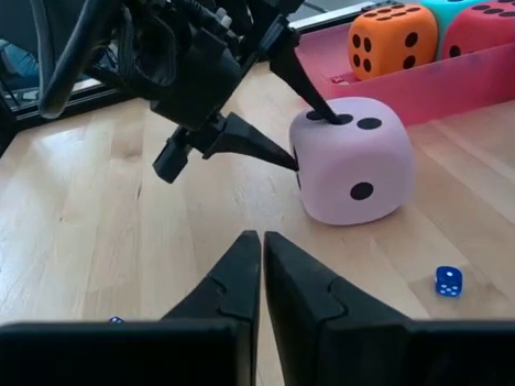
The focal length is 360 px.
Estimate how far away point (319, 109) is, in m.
0.270
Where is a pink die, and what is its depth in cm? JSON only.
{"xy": [355, 154], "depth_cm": 25.2}
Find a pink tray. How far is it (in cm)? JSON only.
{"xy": [478, 79], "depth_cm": 35.5}
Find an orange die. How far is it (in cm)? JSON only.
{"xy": [394, 30], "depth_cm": 40.6}
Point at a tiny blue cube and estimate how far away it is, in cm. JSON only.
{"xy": [448, 275], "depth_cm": 22.5}
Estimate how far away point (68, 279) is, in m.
0.311
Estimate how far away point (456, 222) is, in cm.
27.0
